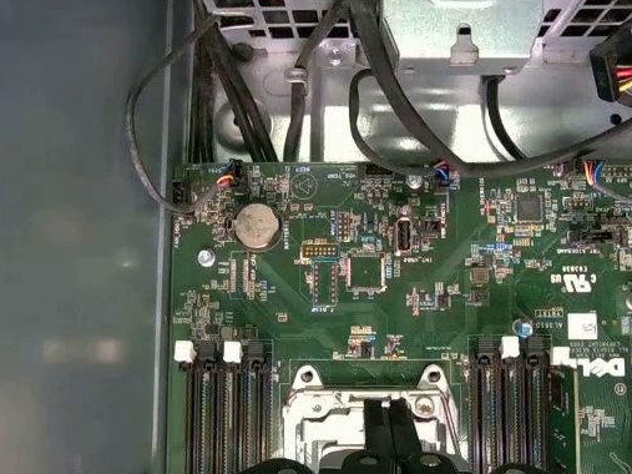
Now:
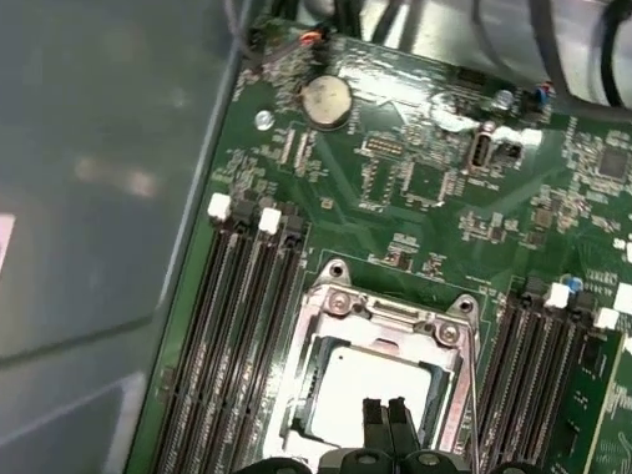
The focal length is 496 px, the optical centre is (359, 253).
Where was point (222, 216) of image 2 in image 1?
[189, 359]
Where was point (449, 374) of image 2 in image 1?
[435, 445]
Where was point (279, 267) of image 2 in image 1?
[255, 388]
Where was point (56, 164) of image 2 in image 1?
[16, 393]
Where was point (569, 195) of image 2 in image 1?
[497, 247]
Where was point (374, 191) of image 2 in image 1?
[321, 294]
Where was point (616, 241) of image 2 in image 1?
[552, 277]
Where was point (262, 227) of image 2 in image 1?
[227, 360]
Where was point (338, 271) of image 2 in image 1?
[309, 376]
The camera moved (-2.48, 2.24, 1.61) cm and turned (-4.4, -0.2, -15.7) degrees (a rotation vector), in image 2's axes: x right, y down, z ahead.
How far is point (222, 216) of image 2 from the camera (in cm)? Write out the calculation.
Same point in image 1: (189, 359)
Lens distortion: small
Without the rotation = (189, 359) rotated by (4.4, 0.2, 15.7) degrees = (176, 271)
Disparity in y = 271 - 216 = 55 px
Pixels from centre = 271 - 253 = 18 px
Depth = (focal length × move down - pixels from centre × move ahead) / disparity = (496 × 2.24 - 18 × 1.61) / 55 = (1111.04 - 28.98) / 55 = 1082.06 / 55 = 19.7 cm
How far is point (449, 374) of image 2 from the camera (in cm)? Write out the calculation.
Same point in image 1: (435, 445)
Lens distortion: small
Without the rotation = (435, 445) rotated by (4.4, 0.2, 15.7) degrees = (386, 416)
Disparity in x = 386 - 449 = -63 px
Pixels from centre = 386 - 359 = 27 px
Depth = (focal length × move right - pixels from centre × move ahead) / disparity = (496 × (-2.48) - 27 × 1.61) / (-63) = (-1230.08 - 43.47) / (-63) = -1273.55 / (-63) = 20.2 cm
